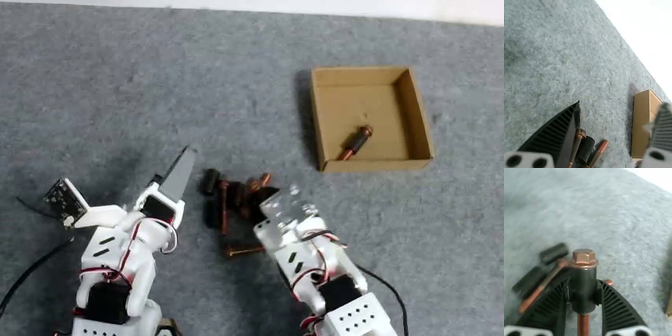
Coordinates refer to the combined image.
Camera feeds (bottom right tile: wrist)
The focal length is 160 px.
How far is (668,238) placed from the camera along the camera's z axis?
0.27 meters

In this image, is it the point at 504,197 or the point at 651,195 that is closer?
the point at 504,197

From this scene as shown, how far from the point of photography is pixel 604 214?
0.896 ft

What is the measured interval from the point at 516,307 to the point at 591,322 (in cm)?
7.7

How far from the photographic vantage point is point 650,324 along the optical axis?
0.17 meters

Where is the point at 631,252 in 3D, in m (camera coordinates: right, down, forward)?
(0.064, 0.001, 0.232)

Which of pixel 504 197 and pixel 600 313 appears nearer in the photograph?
pixel 600 313

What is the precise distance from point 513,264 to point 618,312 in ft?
0.48

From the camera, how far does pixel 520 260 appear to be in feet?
0.63

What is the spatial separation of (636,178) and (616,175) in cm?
5.0

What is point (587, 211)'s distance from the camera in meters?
0.27

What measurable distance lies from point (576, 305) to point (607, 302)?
0.082ft

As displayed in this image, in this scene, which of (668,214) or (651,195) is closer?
(668,214)

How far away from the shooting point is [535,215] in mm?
241

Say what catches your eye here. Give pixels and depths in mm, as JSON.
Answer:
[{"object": "black sleeve", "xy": [581, 276], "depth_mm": 107}]

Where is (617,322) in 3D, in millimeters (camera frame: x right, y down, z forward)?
(15, 36, 81)

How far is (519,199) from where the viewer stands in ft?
0.83

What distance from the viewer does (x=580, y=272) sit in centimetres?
10.8
